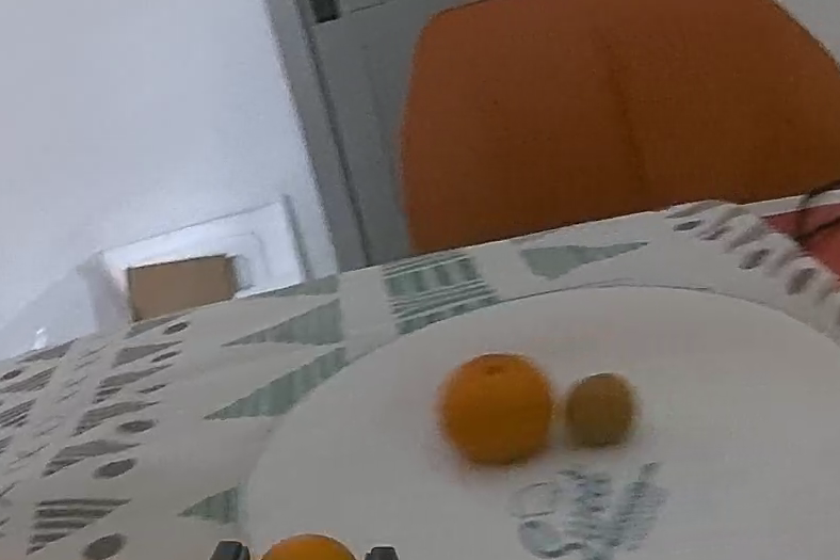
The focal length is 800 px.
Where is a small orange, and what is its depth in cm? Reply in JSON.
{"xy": [499, 401], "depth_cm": 27.6}
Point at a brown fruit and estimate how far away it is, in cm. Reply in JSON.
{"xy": [599, 405], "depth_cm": 27.3}
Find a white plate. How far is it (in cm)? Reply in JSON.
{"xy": [747, 488], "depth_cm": 22.9}
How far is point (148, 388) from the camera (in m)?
0.45
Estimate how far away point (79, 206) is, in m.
1.79
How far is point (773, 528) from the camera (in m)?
0.21
